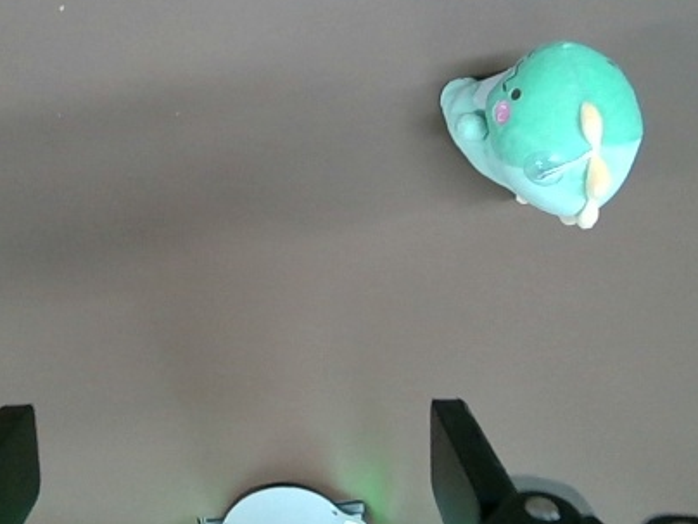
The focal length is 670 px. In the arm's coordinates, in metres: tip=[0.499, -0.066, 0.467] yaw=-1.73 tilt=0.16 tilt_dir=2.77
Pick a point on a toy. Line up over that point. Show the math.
Toy: at (553, 125)
Where the gripper would land: (279, 96)
Offset right in the image ≈ 0.186 m
Offset up in the image ≈ 0.009 m, ignoring height (the point only appears below the landing spot because of the viewpoint)
Image right, in the arm's axes = (cos(yaw), sin(yaw)) = (cos(-1.73), sin(-1.73)) = (-0.159, -0.987)
Image up, in the arm's axes = (-sin(yaw), cos(yaw)) = (0.987, -0.159)
Move = offset right × image right + offset up × image up = 0.186 × (-0.159, -0.987) + 0.009 × (0.987, -0.159) = (-0.021, -0.185) m
Goal = tip + move = (0.499, -0.066) + (-0.021, -0.185) = (0.478, -0.251) m
Distance to move = √((-0.021)² + (-0.185)²) = 0.186 m
Lined up before moving (within 0.02 m)? 0.186 ≥ 0.02, so no
